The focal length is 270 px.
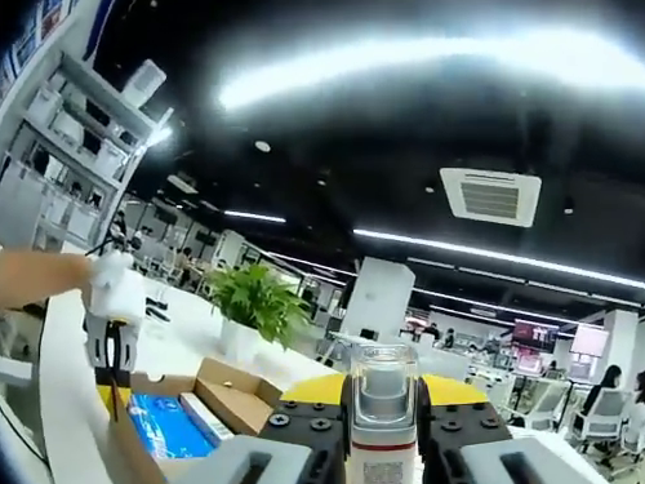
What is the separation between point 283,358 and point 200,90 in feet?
10.270

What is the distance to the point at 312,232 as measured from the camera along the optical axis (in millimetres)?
5190

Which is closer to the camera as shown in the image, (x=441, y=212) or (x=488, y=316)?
(x=441, y=212)

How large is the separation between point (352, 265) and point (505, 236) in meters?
2.989

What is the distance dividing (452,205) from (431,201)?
14.47 inches

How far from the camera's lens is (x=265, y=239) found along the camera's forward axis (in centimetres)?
554.5

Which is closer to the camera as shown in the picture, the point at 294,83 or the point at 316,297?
the point at 294,83

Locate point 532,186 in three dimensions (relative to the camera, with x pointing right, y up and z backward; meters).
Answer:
(1.788, 0.521, -1.814)

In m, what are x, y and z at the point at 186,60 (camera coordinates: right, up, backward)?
(-1.617, 1.978, -2.227)

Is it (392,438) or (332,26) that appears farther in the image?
(332,26)

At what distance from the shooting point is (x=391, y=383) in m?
0.094

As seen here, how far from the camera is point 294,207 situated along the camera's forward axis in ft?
15.855

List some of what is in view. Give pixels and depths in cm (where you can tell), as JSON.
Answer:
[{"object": "potted plant", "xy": [250, 305], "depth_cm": 82.6}, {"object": "blue pack", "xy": [163, 425]}, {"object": "box", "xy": [231, 393], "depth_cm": 39.4}, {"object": "small clear-capped bottle", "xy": [383, 457]}]

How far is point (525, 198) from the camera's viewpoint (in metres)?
1.989

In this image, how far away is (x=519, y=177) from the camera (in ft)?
5.987

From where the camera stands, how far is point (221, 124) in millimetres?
3256

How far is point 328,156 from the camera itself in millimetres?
3153

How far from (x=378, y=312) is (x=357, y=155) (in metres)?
3.373
